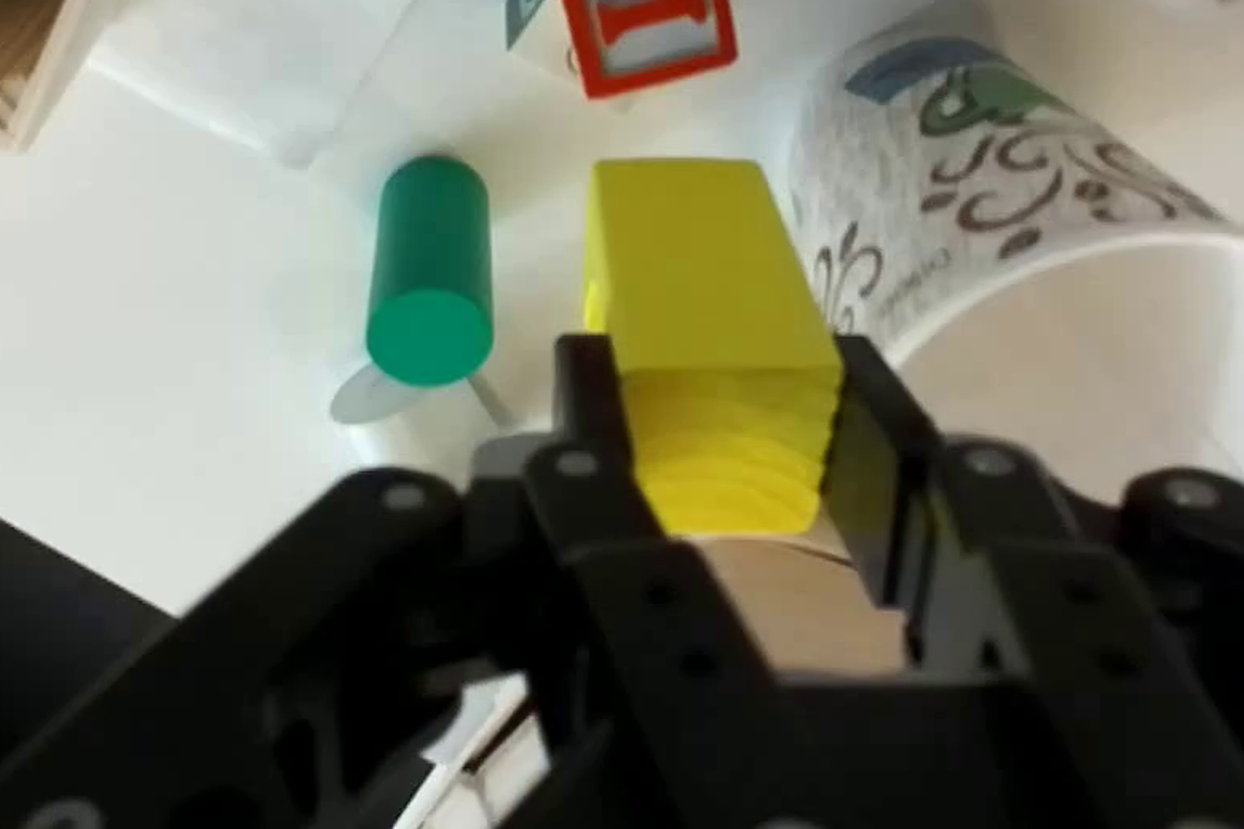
Query: What depth does the camera see the red-framed letter cube at?
1) 39.9 cm 2) 21.3 cm
Result: 2) 21.3 cm
Query: which is nearer, the yellow wooden block or the green cylinder
1) the green cylinder 2) the yellow wooden block
Result: 2) the yellow wooden block
Query: Ignore everything else; how wide is the green cylinder?
1) 7.4 cm 2) 2.7 cm 3) 12.2 cm 4) 4.4 cm
Result: 2) 2.7 cm
Query: Can you estimate how far the red-framed letter cube at column 645, row 10 is from the green cylinder at column 433, row 257?
1) 4.8 cm 2) 7.6 cm 3) 11.8 cm 4) 3.1 cm
Result: 2) 7.6 cm
